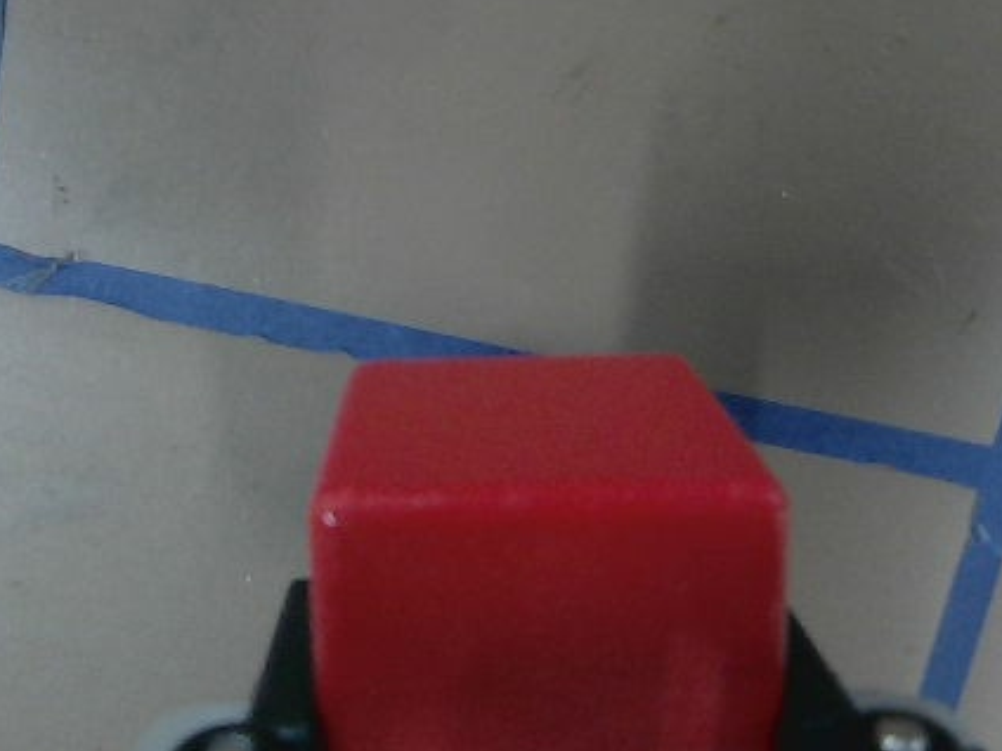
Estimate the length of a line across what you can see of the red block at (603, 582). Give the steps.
Real span ≈ 5.4 cm
Endpoints: (313, 582), (781, 582)
Span in the image = 781 - 313 = 468 px
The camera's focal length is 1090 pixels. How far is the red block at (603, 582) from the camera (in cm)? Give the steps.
Distance from the camera = focal length · real span / span in the image = 1090 · 5.4 / 468 = 12.6 cm
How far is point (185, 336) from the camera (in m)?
0.242
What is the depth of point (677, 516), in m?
0.127
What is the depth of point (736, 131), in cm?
23.5
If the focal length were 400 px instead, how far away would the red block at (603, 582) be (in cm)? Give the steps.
Distance from the camera = focal length · real span / span in the image = 400 · 5.4 / 468 = 4.6 cm
